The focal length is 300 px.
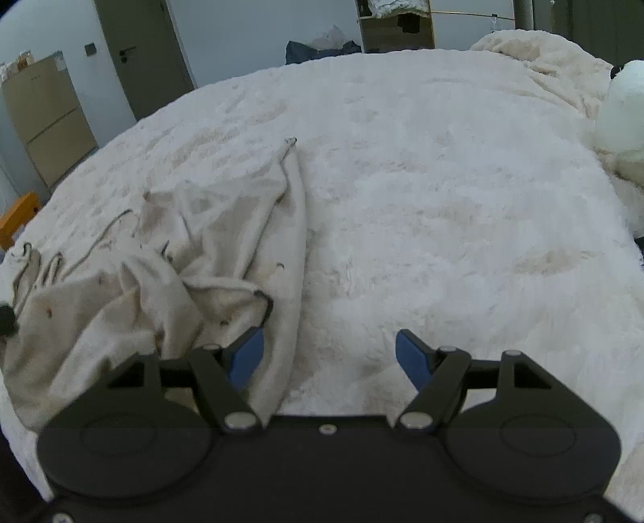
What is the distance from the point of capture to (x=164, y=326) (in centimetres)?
16.8

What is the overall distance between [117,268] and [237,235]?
105 mm

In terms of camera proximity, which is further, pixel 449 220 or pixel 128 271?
pixel 449 220

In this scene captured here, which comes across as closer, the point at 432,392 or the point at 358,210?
the point at 432,392

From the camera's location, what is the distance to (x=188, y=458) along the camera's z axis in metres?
0.046

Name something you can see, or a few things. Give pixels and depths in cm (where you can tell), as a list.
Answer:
- white plush toy (622, 121)
- heaped blanket (539, 56): 55.6 cm
- grey door (141, 52): 151.9 cm

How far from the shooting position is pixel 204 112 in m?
0.725

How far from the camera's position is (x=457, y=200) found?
270 millimetres

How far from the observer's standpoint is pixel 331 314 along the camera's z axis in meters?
0.213

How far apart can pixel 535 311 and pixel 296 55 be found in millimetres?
2095

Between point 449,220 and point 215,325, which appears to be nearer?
point 215,325

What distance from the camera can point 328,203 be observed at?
301 mm

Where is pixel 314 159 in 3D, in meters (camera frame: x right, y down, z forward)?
(-0.020, -0.141, 0.375)

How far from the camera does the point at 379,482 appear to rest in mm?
44

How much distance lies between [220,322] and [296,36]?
2324mm

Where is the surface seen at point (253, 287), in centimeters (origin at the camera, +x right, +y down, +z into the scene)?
(-4.9, 1.3, 18.5)

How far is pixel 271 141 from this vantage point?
44.7cm

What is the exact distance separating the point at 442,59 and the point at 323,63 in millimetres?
421
